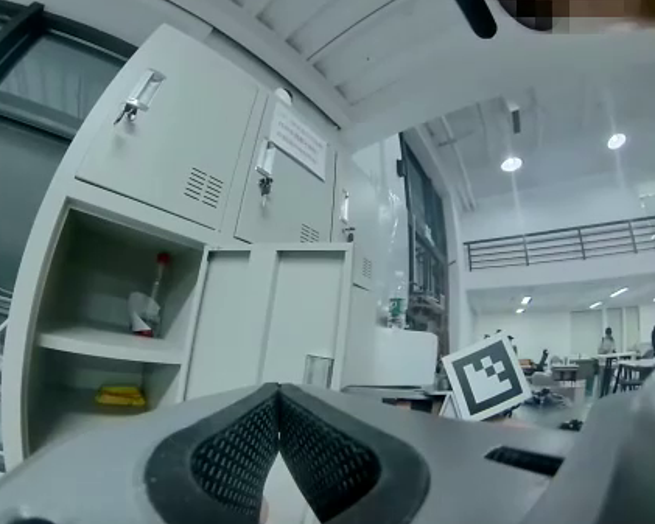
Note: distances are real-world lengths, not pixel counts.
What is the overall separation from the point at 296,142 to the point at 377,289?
563 mm

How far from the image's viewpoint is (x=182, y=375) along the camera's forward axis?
31.5cm

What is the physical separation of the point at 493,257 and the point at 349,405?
649.6 cm

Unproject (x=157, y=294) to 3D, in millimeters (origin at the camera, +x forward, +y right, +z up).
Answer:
(538, -466, -91)

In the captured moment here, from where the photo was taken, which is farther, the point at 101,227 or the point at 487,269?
the point at 487,269

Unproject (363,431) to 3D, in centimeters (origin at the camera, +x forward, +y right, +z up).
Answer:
(6.7, 1.4, -5.5)

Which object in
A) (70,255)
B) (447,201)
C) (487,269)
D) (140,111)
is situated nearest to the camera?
(140,111)

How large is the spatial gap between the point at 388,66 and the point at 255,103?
1392 millimetres

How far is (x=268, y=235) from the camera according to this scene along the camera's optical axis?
0.491 meters

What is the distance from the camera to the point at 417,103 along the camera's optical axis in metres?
1.374

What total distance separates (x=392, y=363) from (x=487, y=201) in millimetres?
6282

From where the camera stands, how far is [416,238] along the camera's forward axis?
149.21 inches

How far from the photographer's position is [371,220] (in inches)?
34.57

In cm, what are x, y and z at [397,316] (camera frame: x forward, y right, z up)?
(90.4, 27.4, -20.8)

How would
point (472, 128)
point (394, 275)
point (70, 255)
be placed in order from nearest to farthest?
point (70, 255) → point (394, 275) → point (472, 128)

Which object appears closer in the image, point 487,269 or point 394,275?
point 394,275

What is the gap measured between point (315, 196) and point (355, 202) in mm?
212

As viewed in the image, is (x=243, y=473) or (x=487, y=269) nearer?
(x=243, y=473)

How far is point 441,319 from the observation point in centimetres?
247.3

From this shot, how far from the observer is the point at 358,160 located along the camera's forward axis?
6.359ft

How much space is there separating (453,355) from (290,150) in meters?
0.568

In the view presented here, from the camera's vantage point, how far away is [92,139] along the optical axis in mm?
226

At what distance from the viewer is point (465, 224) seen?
19.220 feet
